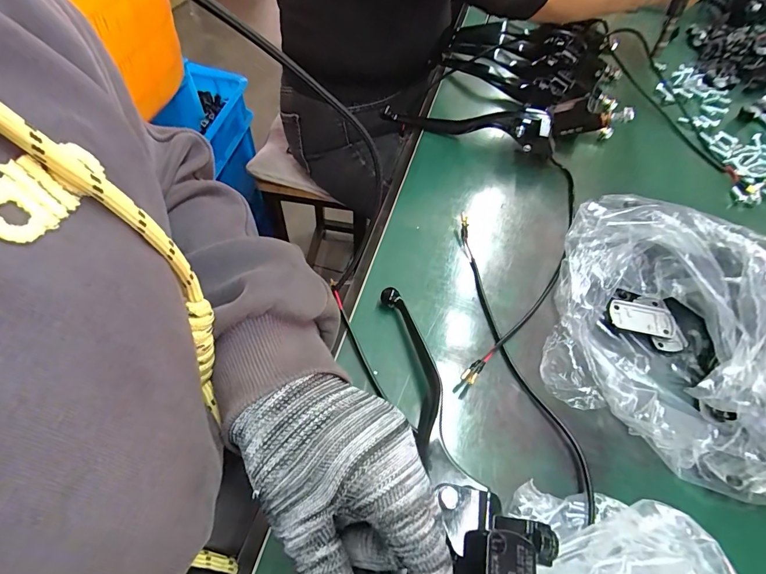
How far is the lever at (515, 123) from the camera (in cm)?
44.7
